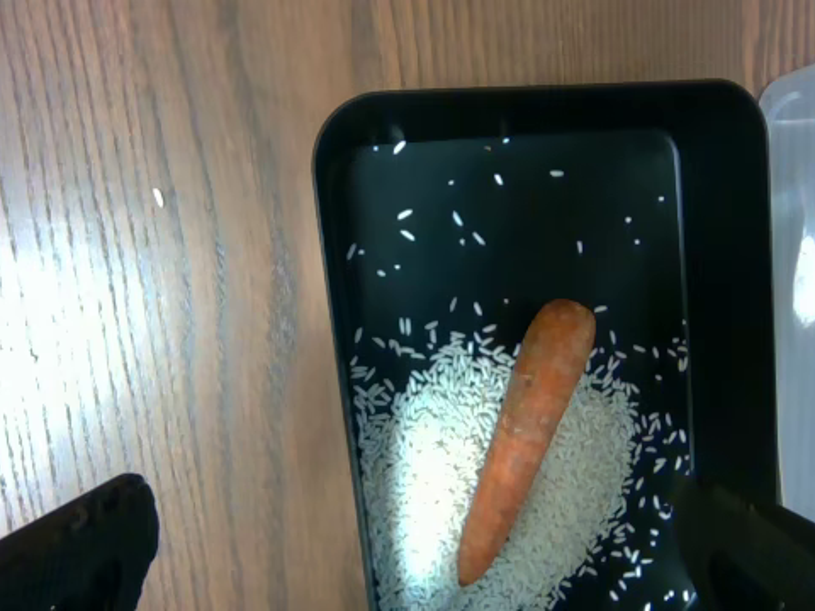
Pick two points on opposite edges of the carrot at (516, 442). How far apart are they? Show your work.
Real size ≈ 2.1 cm
Endpoints: (495, 435), (544, 453)
Apparent size = sqrt((544 - 495)^2 + (453 - 435)^2) = 52 px
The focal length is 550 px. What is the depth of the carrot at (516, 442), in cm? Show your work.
Depth = focal length * real size / apparent size = 550 * 2.1 / 52 = 22.2 cm
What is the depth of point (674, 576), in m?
0.28
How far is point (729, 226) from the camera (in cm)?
24.2
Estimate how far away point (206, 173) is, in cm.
21.1
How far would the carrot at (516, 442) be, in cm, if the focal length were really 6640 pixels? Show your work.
Depth = focal length * real size / apparent size = 6640 * 2.1 / 52 = 268.2 cm
